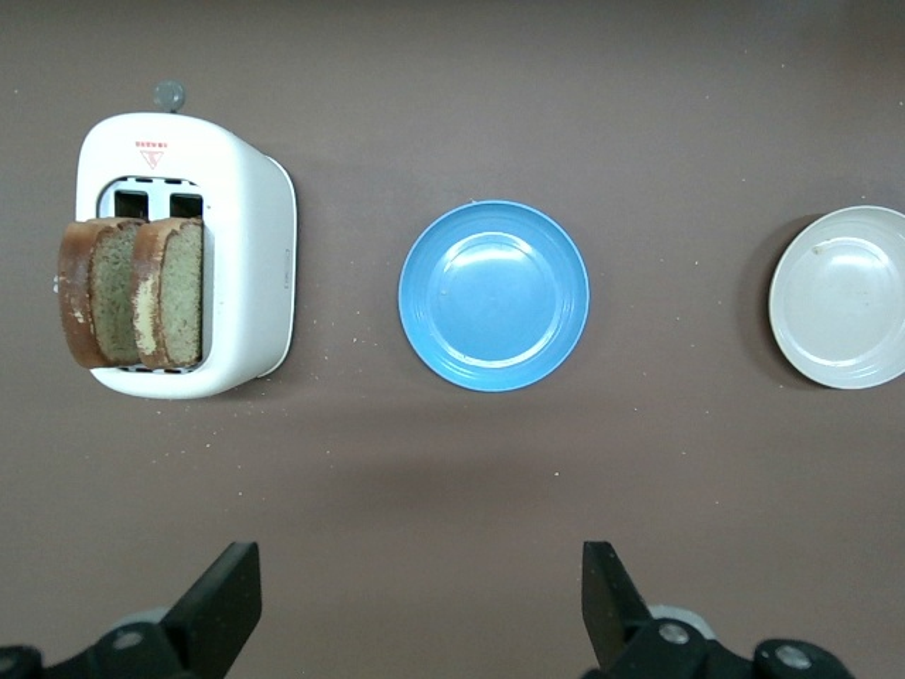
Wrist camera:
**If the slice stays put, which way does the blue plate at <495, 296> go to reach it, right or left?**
left

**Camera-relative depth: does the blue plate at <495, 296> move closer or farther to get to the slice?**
closer

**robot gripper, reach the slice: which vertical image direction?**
up

